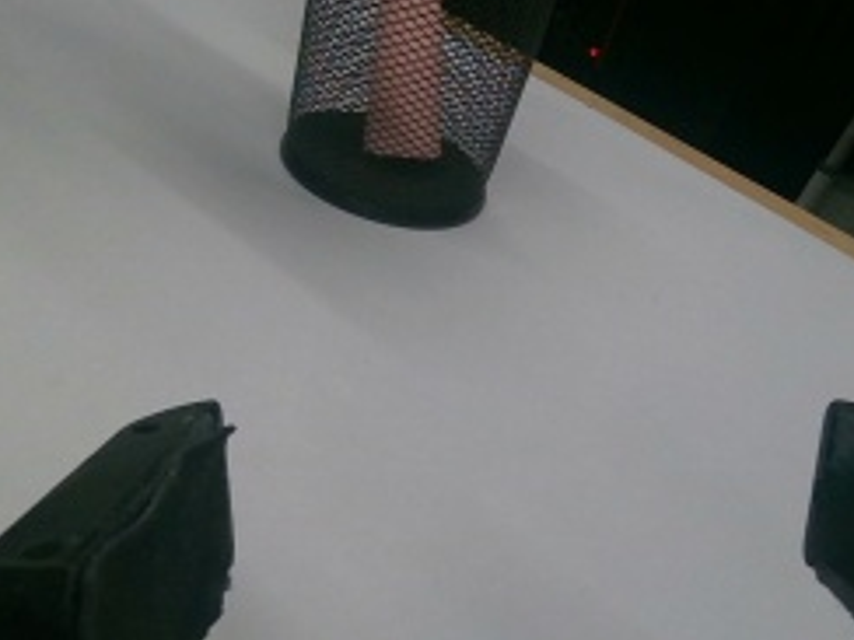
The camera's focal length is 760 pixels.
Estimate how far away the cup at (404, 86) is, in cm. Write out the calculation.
True size ≈ 7.8 cm
Opposite edges: (298, 67), (515, 106)
Size in pixels = √((515 − 298)² + (106 − 67)²) = 220 px
Depth = focal length × true size ÷ size in pixels = 760 × 7.8 ÷ 220 = 26.9 cm
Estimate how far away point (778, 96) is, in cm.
154.5
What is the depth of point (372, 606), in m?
0.16
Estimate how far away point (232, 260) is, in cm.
23.4
